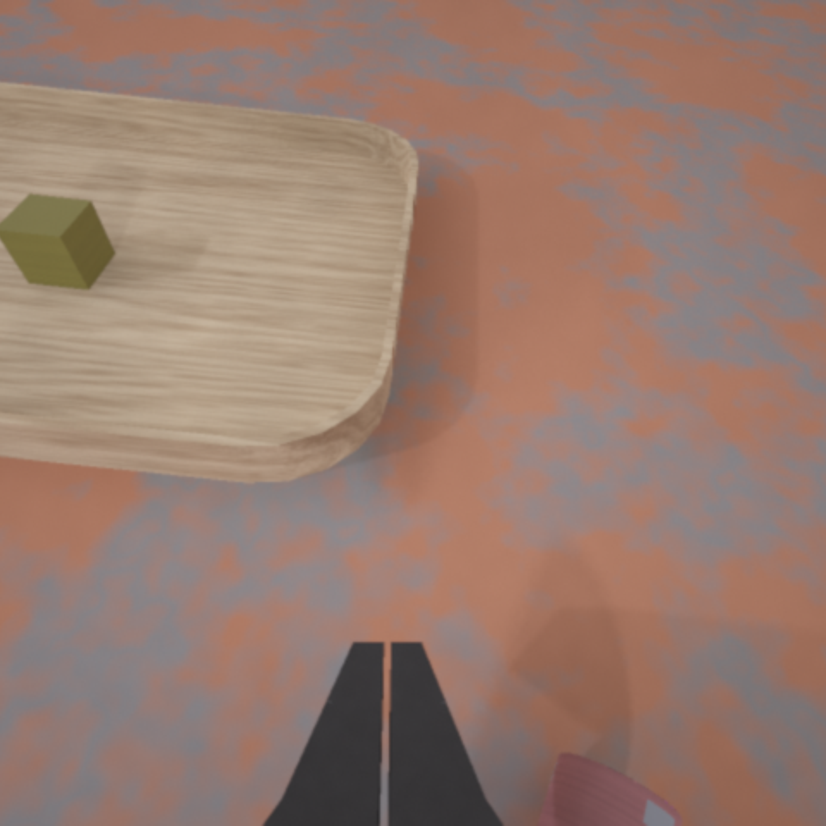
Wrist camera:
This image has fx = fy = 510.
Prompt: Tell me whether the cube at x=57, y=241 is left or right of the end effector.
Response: left

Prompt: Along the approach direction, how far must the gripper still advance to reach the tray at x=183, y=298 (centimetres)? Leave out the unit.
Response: 9.6

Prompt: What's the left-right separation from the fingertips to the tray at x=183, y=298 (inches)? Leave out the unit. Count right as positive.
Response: -2.7

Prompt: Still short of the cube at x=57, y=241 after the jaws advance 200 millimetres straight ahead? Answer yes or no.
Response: no

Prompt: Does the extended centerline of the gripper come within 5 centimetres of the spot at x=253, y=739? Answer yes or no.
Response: yes

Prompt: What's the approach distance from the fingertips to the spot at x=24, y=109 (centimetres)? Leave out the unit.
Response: 17.4

